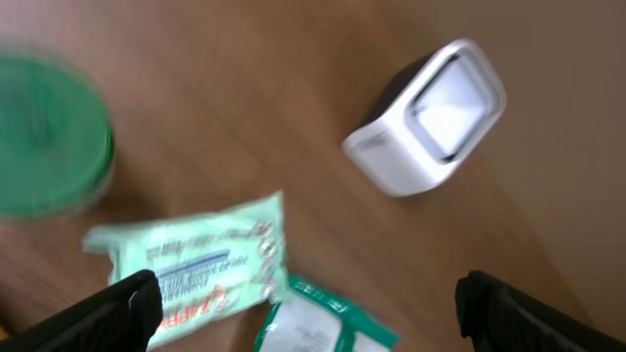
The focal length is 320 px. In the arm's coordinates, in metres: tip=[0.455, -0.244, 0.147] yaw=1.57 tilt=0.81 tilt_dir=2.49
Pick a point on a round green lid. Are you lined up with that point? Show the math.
Round green lid: at (55, 126)
Where the gripper would land, going straight down: (204, 253)
Gap right in the image: about -0.075 m
Gap up in the image: about 0.056 m
Image right, in the arm's axes = (cos(yaw), sin(yaw)) = (cos(1.57), sin(1.57)) = (0.001, 1.000)
Image up, in the arm's axes = (-sin(yaw), cos(yaw)) = (-1.000, 0.001)
Move = gap right * image right + gap up * image up = -0.075 * (0.001, 1.000) + 0.056 * (-1.000, 0.001) = (-0.056, -0.075) m
Goal = tip + move = (0.455, -0.244) + (-0.056, -0.075) = (0.399, -0.319) m
Length of the move = sqrt((-0.056)^2 + (-0.075)^2) = 0.094 m
Lined up (within 0.02 m)? 0.094 >= 0.02, so no
